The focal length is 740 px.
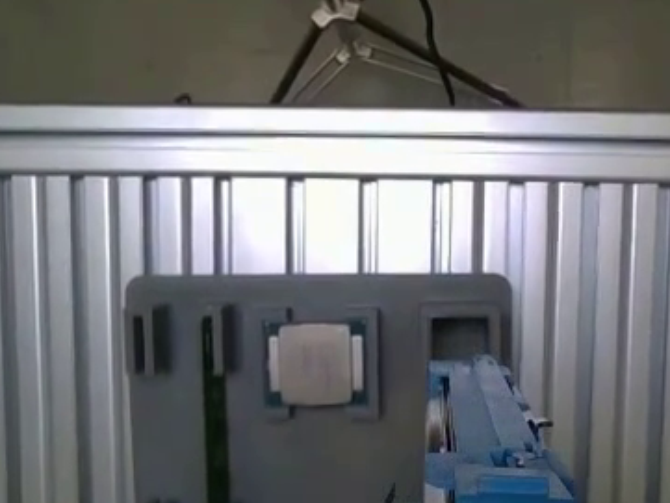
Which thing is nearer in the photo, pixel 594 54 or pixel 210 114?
pixel 210 114

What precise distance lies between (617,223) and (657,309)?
5.2 centimetres

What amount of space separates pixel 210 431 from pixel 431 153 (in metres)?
0.18

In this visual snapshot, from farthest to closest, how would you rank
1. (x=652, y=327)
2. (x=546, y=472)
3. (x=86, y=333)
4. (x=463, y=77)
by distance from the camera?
(x=463, y=77), (x=86, y=333), (x=652, y=327), (x=546, y=472)

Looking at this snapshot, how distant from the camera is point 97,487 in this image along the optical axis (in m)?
0.41

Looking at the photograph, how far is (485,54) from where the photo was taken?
115.3 cm

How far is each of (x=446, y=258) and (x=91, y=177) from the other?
0.637 feet

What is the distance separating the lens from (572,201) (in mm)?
383

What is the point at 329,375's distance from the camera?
0.38m

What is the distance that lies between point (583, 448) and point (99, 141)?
30.9 cm

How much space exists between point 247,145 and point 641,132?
8.19 inches

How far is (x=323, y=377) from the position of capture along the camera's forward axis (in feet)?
1.23

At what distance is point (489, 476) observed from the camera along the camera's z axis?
122 millimetres

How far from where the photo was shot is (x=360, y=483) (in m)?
0.39

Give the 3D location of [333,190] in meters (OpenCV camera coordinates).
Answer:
(0.000, -0.032, 0.397)

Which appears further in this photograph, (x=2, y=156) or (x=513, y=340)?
(x=2, y=156)

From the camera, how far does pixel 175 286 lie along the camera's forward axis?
0.40 metres

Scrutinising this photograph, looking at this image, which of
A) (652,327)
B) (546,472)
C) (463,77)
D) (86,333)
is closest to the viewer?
(546,472)

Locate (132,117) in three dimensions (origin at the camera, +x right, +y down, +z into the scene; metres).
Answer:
(-0.106, -0.070, 0.410)

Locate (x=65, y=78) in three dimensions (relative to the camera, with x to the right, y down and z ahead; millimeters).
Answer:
(-421, -271, 1242)

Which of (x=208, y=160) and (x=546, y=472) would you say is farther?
(x=208, y=160)

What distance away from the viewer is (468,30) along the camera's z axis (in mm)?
1158

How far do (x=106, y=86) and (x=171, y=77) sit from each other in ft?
0.34
